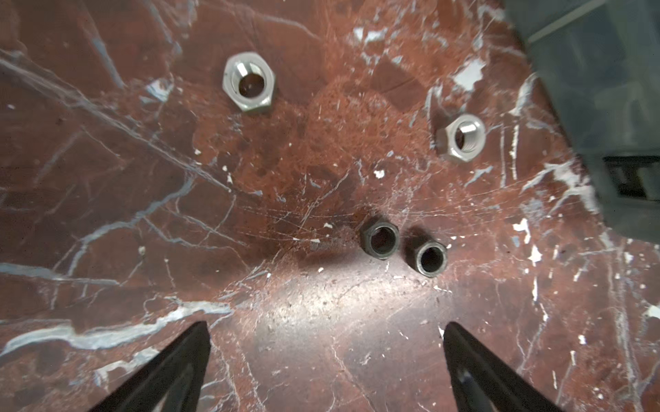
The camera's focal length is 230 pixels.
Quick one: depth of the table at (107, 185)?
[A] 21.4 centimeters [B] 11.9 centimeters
B
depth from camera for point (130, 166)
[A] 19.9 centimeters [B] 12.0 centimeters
B
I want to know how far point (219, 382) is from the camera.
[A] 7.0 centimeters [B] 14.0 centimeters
B
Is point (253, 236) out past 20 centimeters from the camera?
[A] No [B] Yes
A
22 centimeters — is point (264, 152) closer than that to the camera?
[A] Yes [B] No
A
